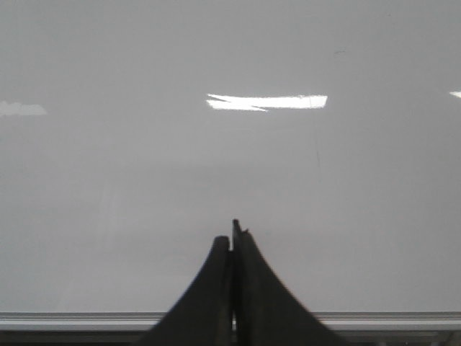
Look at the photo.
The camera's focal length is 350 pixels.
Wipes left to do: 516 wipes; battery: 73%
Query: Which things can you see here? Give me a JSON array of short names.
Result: ["glossy pale grey panel", "bright light reflections", "silvery metal rail", "black gripper tip"]
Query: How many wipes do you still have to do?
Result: I still have 516 wipes left to do.
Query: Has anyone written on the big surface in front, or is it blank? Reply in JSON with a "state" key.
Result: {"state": "blank"}
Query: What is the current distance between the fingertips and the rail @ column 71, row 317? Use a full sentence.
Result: The Euclidean distance from the gripper fingertips to the rail @ column 71, row 317 is 12.3 inches.
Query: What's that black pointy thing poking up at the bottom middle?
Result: It looks like the tip of the gripper that the camera is mounted on.
